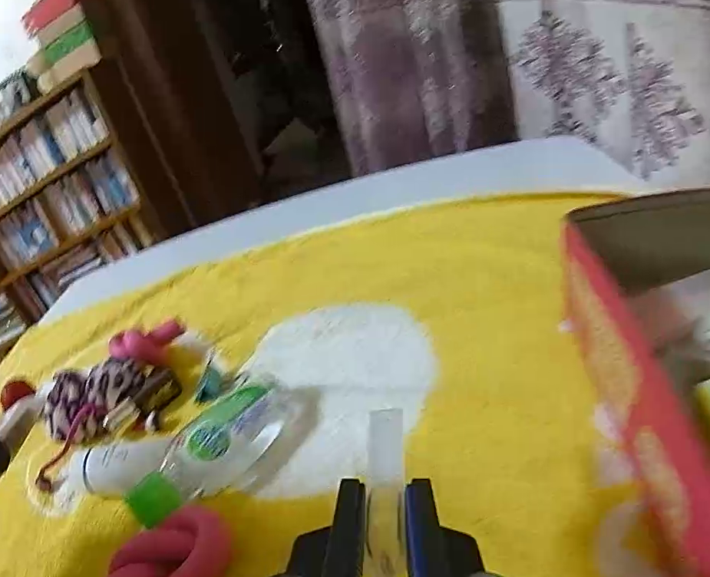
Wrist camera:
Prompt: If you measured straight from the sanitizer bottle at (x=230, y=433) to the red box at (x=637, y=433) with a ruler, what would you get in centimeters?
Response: 18.3 centimeters.

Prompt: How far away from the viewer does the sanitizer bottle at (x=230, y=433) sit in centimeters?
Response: 21.9 centimeters.

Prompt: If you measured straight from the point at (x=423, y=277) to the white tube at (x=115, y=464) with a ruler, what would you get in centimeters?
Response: 23.3 centimeters.

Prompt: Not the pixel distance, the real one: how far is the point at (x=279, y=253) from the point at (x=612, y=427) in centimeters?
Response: 33.9 centimeters.

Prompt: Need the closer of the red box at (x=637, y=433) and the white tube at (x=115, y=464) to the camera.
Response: The red box.

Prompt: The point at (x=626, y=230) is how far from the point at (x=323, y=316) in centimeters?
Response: 20.2 centimeters.

